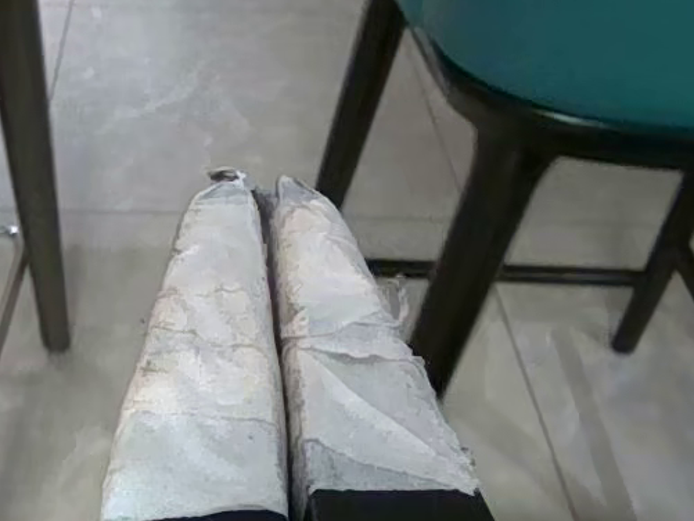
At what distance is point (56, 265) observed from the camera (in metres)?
0.893

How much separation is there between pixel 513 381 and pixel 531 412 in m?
0.043

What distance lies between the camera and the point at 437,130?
4.708 feet

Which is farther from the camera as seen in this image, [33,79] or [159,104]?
[159,104]

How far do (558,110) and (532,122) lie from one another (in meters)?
0.015

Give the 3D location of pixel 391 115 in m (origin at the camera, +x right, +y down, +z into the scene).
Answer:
(0.063, -0.229, 1.457)

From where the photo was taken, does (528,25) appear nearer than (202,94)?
Yes

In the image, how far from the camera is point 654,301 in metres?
1.057

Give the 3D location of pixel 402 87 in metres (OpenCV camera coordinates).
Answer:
(0.084, -0.285, 1.526)

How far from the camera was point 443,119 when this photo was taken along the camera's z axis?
57.74 inches

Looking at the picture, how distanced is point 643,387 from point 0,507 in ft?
2.374

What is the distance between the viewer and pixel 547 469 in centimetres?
98.8

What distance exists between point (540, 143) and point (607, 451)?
2.056ft

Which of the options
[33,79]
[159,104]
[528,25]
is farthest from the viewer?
[159,104]

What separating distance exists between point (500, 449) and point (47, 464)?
18.75 inches

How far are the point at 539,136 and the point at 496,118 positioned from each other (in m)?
0.023

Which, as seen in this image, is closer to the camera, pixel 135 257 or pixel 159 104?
pixel 135 257

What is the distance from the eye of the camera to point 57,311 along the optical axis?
939 mm

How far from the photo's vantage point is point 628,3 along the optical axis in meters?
0.404

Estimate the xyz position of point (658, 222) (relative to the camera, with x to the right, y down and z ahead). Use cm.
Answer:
(41.7, -5.2, 132.8)

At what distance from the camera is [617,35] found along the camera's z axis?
0.416m

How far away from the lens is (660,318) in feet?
3.892

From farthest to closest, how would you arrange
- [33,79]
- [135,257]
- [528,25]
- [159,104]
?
[159,104] > [135,257] > [33,79] > [528,25]
